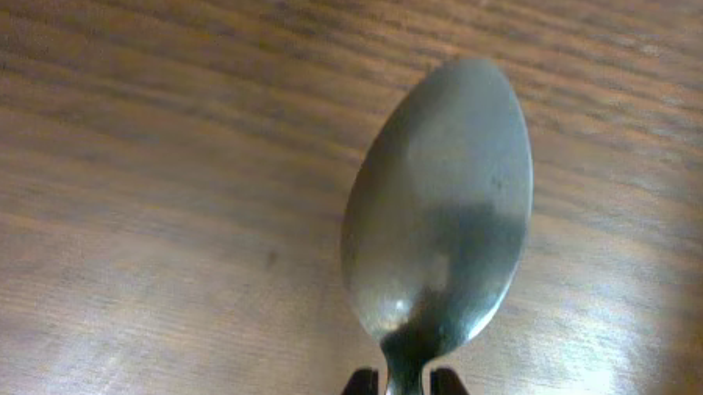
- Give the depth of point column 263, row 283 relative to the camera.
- ~11.1 cm.
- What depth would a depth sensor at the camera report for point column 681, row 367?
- ~10.6 cm.
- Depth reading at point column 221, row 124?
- ~10.1 cm.
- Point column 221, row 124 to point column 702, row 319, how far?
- ~11.0 cm.
